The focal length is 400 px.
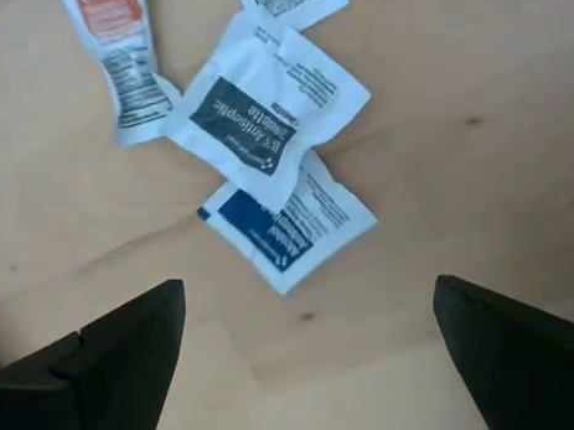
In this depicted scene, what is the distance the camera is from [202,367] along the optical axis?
0.601 feet

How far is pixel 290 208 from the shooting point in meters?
0.153

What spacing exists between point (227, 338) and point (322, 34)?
128mm

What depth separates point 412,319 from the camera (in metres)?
0.168

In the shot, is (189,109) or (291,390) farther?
(291,390)

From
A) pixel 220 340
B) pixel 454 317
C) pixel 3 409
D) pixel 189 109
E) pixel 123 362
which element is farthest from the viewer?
pixel 220 340

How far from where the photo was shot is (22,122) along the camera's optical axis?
148mm

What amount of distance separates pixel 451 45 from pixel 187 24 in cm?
8.7

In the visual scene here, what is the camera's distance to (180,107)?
14.2cm

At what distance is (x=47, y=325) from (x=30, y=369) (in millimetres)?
145

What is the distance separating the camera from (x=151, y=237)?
161 mm

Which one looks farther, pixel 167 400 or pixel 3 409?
pixel 167 400

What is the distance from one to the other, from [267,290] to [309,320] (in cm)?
2.2

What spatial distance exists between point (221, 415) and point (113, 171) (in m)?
0.127

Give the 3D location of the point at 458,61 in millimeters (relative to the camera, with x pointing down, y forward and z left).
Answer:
(-50, 133, -56)

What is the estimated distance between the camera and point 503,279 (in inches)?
6.28

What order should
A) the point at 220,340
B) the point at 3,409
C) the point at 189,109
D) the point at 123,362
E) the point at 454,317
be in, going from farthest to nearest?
1. the point at 220,340
2. the point at 189,109
3. the point at 454,317
4. the point at 123,362
5. the point at 3,409

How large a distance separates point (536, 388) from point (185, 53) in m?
0.134

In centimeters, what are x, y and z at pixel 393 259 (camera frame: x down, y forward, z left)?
(1.8, 15.9, -4.2)

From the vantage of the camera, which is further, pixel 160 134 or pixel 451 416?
pixel 451 416

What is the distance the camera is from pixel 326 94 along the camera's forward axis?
0.137 meters

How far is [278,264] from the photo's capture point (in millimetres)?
161

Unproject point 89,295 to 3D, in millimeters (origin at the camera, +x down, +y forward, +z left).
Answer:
(36, 173, 87)
